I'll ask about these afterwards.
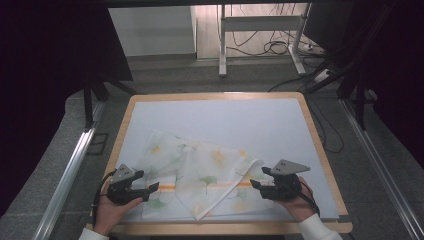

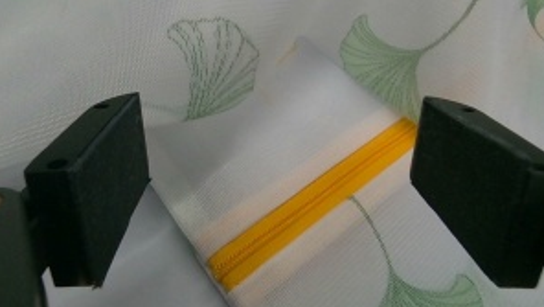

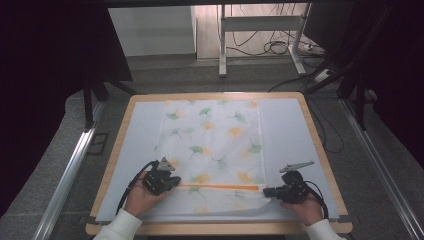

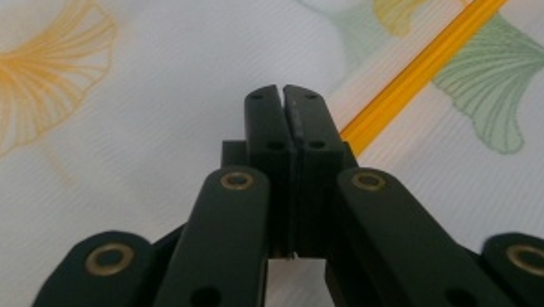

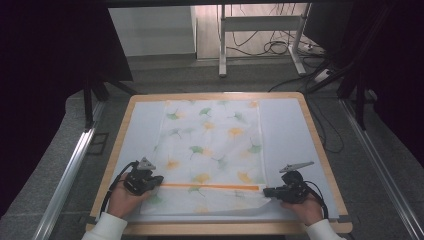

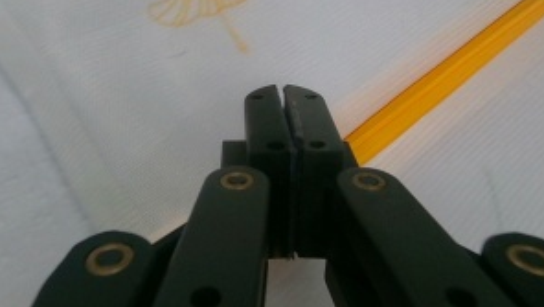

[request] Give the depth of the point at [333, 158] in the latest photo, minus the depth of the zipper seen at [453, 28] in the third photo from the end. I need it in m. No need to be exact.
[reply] -0.05 m.
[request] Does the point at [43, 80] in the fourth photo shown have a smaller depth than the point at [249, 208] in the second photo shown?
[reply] Yep.
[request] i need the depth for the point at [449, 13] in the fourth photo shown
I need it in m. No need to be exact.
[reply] 0.13 m.
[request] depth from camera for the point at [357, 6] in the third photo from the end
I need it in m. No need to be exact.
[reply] 0.12 m.
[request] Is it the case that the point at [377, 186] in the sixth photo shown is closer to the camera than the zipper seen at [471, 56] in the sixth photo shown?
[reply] Yep.
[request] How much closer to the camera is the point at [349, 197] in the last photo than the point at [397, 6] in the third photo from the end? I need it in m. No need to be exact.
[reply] 0.06 m.
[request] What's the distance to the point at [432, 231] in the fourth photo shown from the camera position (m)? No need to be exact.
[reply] 0.06 m.
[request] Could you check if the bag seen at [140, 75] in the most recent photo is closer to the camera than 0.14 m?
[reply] Yep.
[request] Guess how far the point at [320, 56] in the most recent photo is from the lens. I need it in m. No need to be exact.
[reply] 0.12 m.
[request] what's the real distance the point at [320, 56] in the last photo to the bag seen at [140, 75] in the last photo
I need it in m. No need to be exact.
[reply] 0.05 m.
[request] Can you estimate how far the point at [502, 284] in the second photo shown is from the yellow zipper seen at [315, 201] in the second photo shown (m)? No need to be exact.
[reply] 0.07 m.
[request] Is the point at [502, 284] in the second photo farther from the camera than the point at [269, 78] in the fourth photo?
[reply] Nope.
